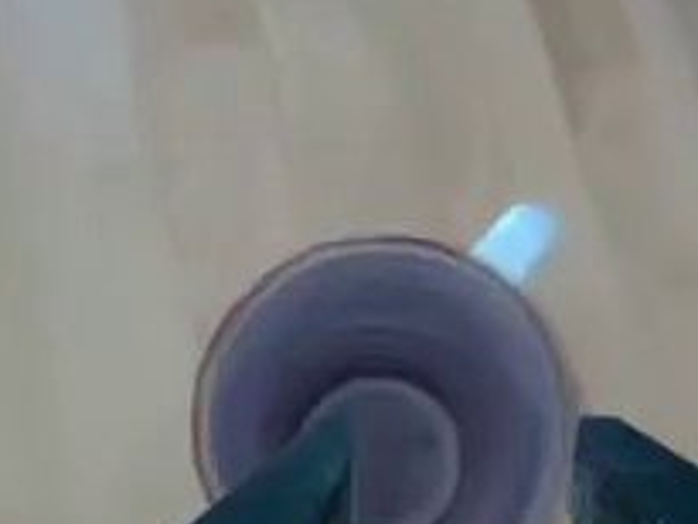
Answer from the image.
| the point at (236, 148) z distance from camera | 0.38 m. |
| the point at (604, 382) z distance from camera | 0.36 m. |
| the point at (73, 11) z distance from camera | 0.39 m. |
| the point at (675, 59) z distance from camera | 0.39 m. |
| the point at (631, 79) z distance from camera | 0.39 m. |
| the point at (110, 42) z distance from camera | 0.39 m. |
